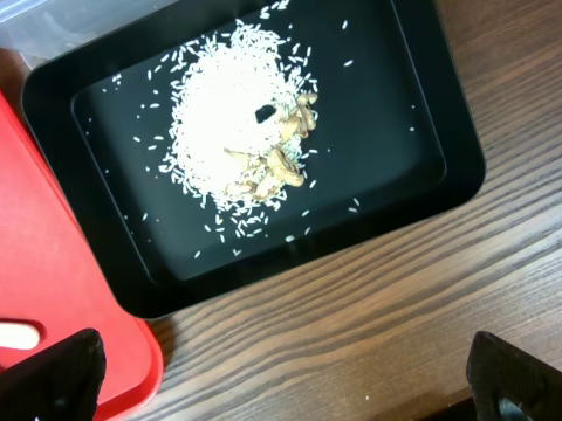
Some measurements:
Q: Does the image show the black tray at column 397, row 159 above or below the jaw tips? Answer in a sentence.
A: In the image, the black tray at column 397, row 159 is above the jaw tips.
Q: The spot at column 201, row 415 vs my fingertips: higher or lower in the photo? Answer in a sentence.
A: The spot at column 201, row 415 is lower in the photo.
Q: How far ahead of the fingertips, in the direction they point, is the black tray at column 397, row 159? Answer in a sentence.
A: Only counting the approach direction, the black tray at column 397, row 159 is forward of the fingertip plane by 20.1 cm.
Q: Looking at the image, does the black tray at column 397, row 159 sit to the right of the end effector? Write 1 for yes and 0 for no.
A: 1
